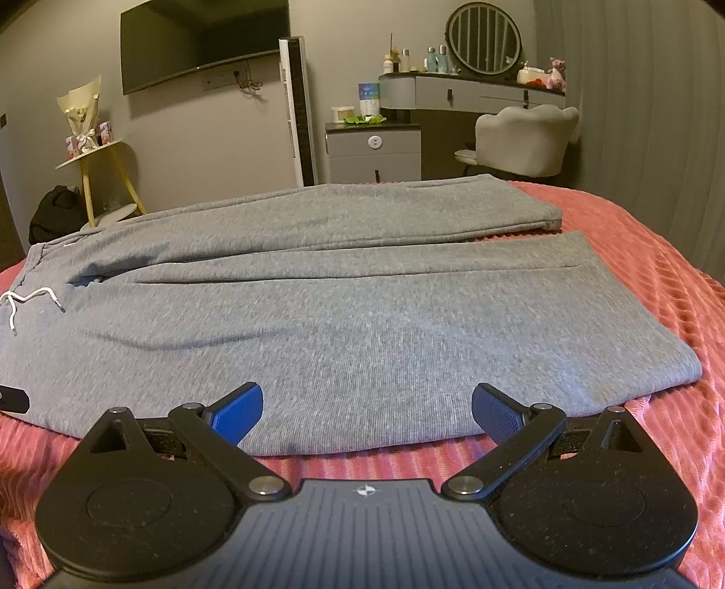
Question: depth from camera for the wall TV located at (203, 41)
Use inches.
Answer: Around 49.3 in.

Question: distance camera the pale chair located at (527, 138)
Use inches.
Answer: 45.3 in.

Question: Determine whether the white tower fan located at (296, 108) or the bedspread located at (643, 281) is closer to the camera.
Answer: I'd say the bedspread.

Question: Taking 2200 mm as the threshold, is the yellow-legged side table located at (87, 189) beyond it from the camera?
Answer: no

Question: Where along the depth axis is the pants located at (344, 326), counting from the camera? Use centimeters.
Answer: The camera is 25.2 cm from the pants located at (344, 326).

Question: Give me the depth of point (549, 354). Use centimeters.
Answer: Around 22.1 cm.

